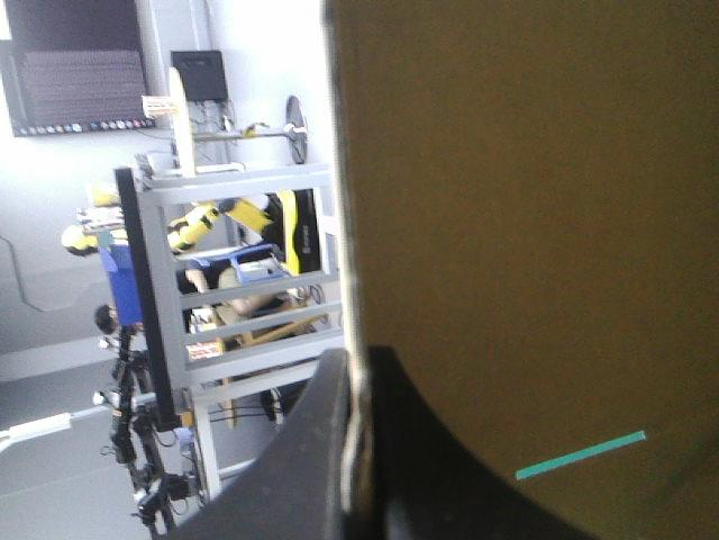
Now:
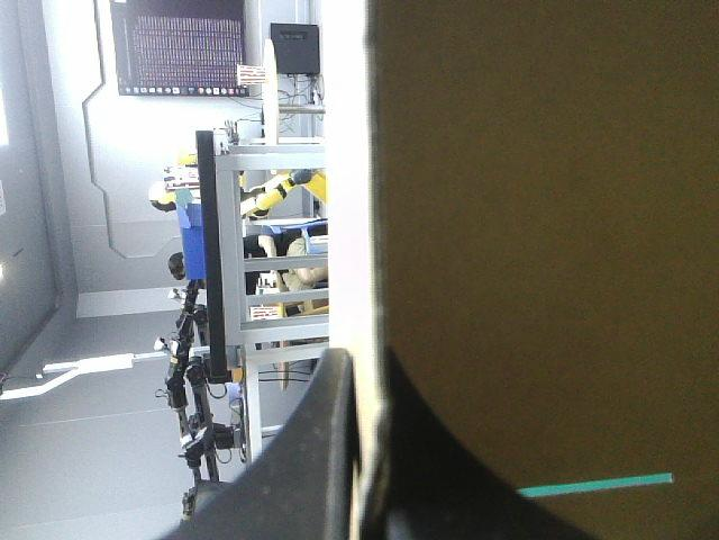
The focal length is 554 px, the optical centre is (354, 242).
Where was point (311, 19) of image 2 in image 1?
[212, 45]
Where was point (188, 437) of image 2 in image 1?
[141, 492]
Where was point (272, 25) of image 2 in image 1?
[173, 53]
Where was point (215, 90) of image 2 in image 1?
[119, 124]
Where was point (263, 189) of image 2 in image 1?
[185, 222]
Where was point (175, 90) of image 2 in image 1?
[76, 127]
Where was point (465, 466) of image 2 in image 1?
on the gripper
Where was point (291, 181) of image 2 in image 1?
[215, 211]
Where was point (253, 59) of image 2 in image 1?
[157, 89]
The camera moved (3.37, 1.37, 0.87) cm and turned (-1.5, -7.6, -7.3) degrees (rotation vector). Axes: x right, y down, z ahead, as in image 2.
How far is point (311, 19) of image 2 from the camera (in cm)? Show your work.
Same point in image 1: (212, 45)
Lens distortion: small
With the camera's turn undone = (212, 45) rotated by (1.5, 7.6, 7.3) degrees = (313, 21)
Shift in x = 313 - 311 = 2 px, too small to triangulate
Depth by eye: about 539.5 cm
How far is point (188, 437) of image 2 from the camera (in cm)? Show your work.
Same point in image 1: (141, 492)
Lens distortion: small
With the camera's turn undone = (141, 492) rotated by (1.5, 7.6, 7.3) degrees = (196, 442)
Shift in x = 196 - 188 = 8 px, too small to triangulate
Depth by eye: about 201.4 cm
